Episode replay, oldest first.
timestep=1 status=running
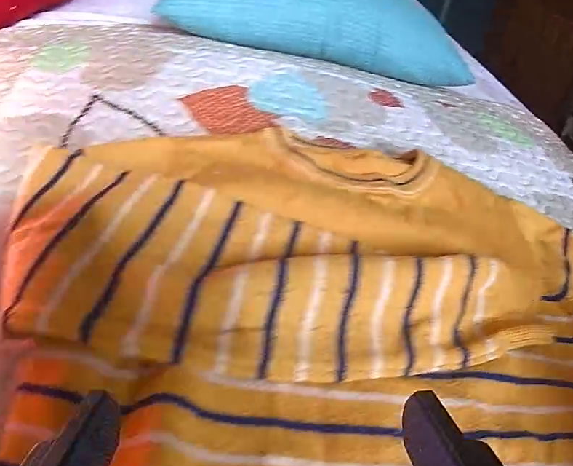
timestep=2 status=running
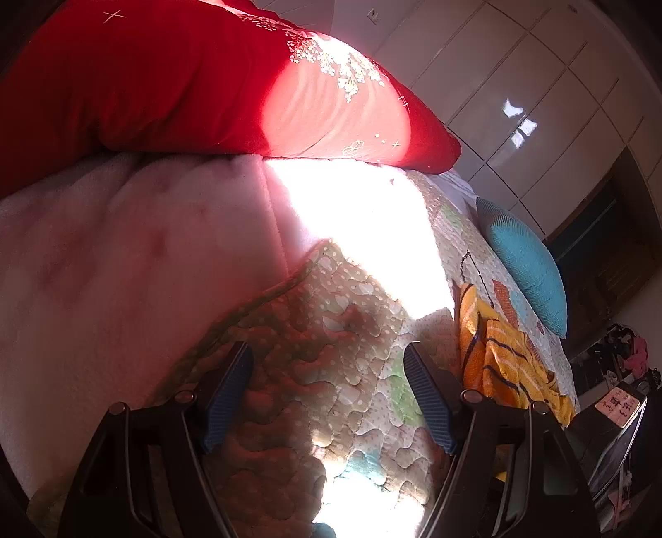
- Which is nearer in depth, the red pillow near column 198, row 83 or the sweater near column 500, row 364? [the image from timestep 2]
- The red pillow
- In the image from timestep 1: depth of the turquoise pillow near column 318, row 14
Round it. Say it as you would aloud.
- Fifty-two centimetres
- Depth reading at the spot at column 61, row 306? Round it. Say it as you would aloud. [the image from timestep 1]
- Twenty centimetres
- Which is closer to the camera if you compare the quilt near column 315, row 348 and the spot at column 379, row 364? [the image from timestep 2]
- The quilt near column 315, row 348
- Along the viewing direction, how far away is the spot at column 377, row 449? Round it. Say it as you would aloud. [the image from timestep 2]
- Twelve centimetres
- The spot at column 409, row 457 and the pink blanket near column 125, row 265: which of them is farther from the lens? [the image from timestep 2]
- The spot at column 409, row 457
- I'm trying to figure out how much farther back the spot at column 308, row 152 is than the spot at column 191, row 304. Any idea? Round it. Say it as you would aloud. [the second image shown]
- Fifteen centimetres
